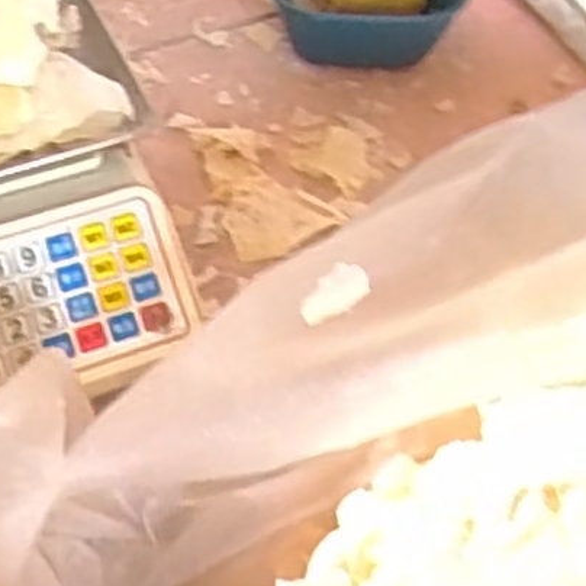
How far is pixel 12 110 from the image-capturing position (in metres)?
0.490

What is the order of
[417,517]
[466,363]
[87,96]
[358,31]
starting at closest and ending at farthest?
[466,363] → [417,517] → [87,96] → [358,31]

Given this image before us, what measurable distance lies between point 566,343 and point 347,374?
0.089 meters

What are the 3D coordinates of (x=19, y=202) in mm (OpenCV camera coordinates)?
(-149, -49, 498)

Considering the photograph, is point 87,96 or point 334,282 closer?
point 334,282

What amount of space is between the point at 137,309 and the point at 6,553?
0.165 meters

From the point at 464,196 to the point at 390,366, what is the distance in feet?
0.313

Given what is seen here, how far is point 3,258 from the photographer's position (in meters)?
0.479

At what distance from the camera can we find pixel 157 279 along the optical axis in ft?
1.645

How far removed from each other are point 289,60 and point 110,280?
290 millimetres

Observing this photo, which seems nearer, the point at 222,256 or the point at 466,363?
the point at 466,363

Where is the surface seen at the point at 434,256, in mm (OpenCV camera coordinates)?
(62, -16, 410)

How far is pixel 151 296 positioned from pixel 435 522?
0.191 metres

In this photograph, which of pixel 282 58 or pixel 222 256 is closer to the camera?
pixel 222 256

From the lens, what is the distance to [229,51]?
0.710 metres

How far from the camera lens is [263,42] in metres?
0.717

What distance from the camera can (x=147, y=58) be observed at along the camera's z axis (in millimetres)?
703

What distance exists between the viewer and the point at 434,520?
1.359ft

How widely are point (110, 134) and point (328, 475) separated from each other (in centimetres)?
22.1

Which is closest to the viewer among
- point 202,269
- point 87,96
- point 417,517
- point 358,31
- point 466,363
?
point 466,363

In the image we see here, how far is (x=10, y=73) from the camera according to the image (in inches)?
19.15

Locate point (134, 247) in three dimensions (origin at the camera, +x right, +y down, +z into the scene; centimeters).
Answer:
(-8.6, -2.5, 49.9)

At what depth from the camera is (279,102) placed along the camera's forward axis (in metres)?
0.680
